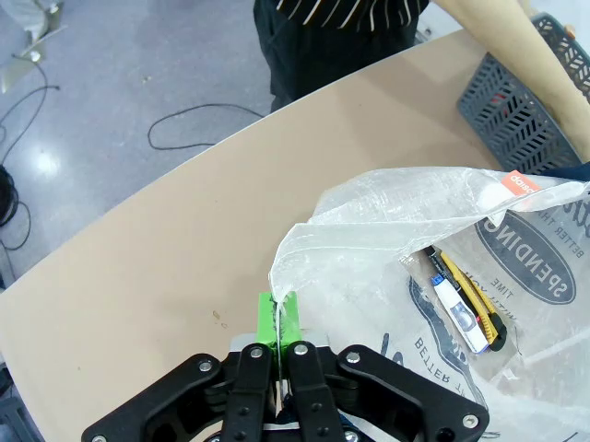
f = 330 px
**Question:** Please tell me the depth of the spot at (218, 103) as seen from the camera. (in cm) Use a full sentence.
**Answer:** The spot at (218, 103) lies at roughly 138.1 centimetres from the camera.

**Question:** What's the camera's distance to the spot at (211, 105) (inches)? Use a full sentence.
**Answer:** The depth of the spot at (211, 105) is 54.3 inches.

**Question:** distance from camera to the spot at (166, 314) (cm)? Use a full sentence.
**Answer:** The z-distance from the camera to the spot at (166, 314) is 33.4 centimetres.

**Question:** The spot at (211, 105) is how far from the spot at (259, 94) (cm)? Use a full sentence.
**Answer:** The distance of the spot at (259, 94) from the spot at (211, 105) is about 22.2 centimetres.

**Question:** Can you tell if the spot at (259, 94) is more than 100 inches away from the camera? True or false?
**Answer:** False.

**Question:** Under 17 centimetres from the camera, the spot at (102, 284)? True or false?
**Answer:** False.

